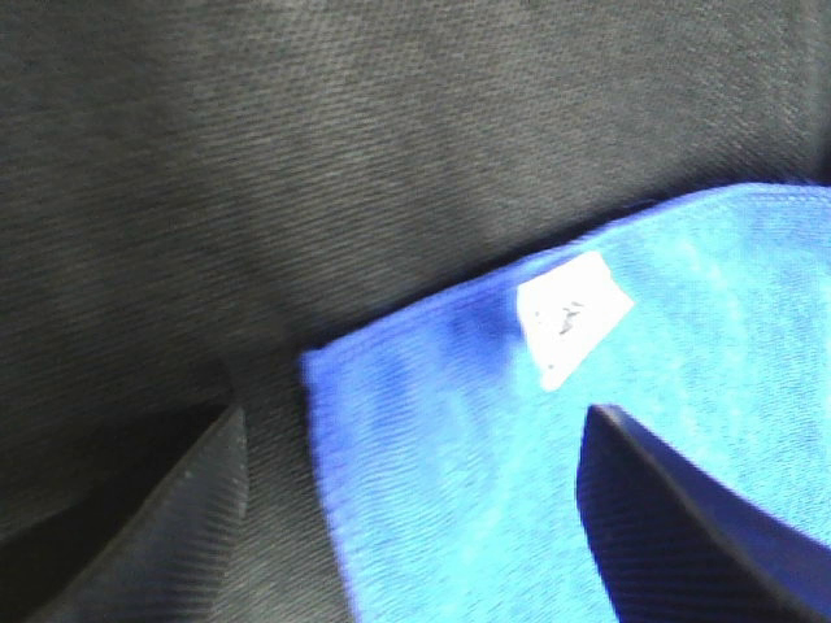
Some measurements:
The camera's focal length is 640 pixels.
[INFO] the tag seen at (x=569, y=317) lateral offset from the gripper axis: Right: 0.037 m.
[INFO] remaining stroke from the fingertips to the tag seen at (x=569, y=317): 0.036 m.
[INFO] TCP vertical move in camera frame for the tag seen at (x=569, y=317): Up.
